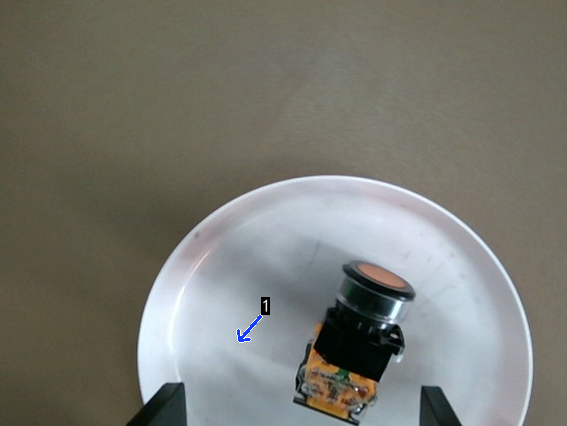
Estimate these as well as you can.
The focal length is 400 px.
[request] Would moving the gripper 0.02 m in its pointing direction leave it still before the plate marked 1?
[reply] Yes
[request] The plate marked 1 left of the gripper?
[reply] Yes
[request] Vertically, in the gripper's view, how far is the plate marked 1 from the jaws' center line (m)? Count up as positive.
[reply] 0.009
